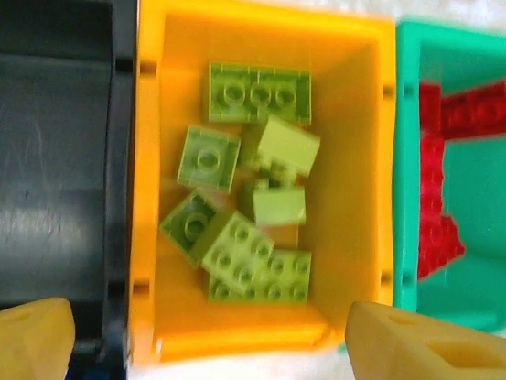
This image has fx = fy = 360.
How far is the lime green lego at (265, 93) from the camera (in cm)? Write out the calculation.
Physical span ≈ 6.4 cm
Endpoints: (206, 92), (311, 95)
Span in pixels = √((311 - 206)² + (95 - 92)²) = 105 px
Distance = focal length × physical span / span in pixels = 360 × 6.4 / 105 = 21.9 cm
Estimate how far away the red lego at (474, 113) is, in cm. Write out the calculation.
Physical span ≈ 2.9 cm
Endpoints: (471, 90), (477, 135)
Span in pixels = √((477 - 471)² + (135 - 90)²) = 45 px
Distance = focal length × physical span / span in pixels = 360 × 2.9 / 45 = 23.2 cm
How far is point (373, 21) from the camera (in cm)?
16.6
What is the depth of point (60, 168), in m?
0.21
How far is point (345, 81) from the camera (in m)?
0.19
